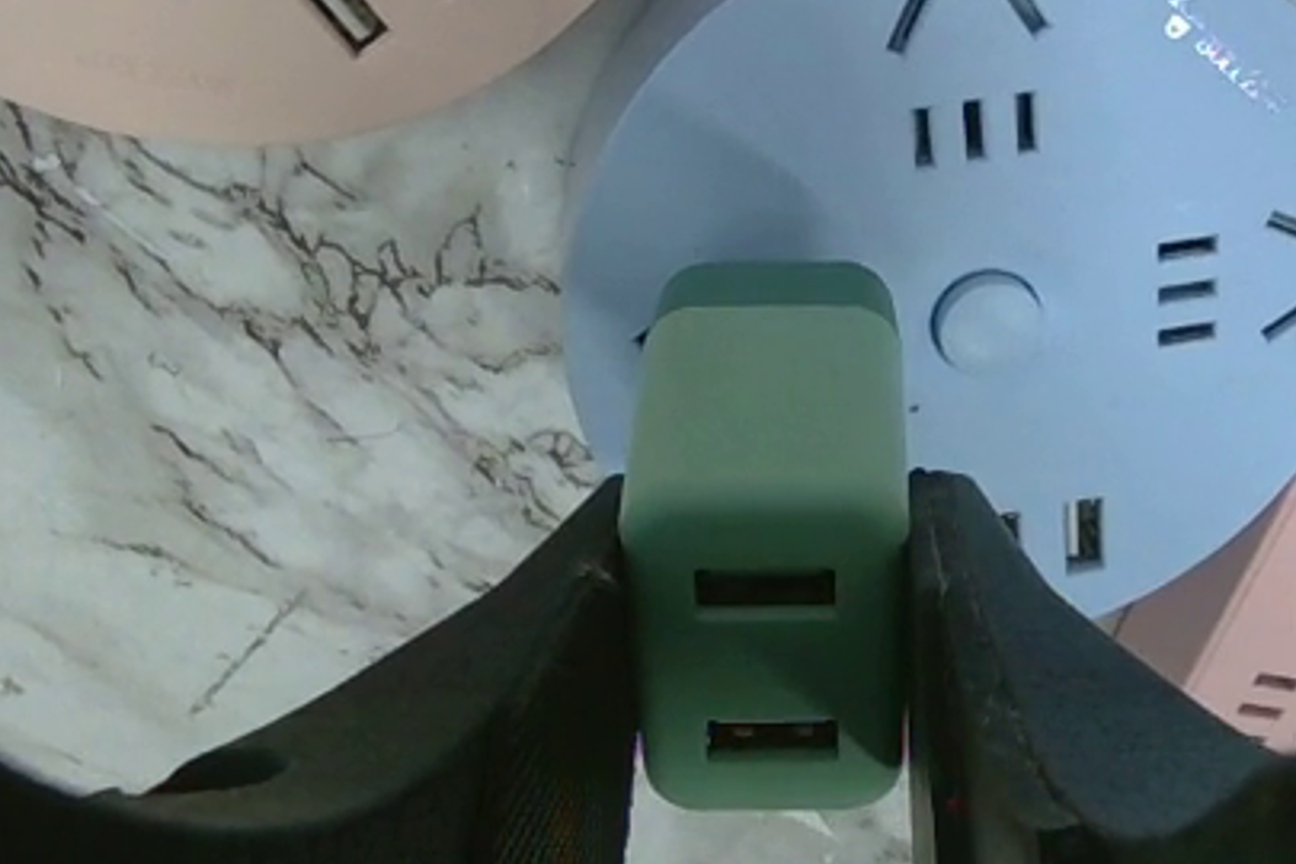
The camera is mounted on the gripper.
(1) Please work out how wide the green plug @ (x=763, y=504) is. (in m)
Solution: 0.025 m
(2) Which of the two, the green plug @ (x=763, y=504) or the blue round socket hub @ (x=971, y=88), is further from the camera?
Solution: The blue round socket hub
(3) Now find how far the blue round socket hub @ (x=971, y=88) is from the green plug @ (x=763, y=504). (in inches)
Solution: 2.5 in
